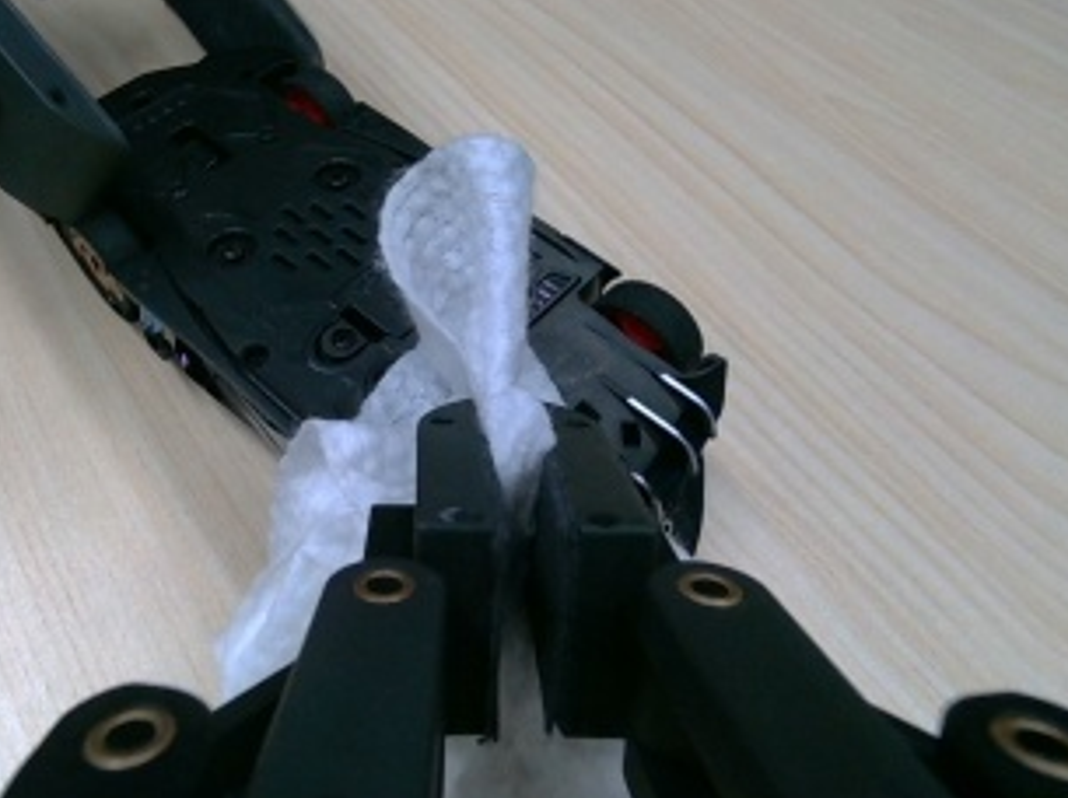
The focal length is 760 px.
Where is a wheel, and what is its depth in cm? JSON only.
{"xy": [642, 309], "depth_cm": 12.1}
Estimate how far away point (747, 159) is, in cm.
22.4
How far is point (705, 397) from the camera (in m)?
0.115
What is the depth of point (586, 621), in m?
0.073
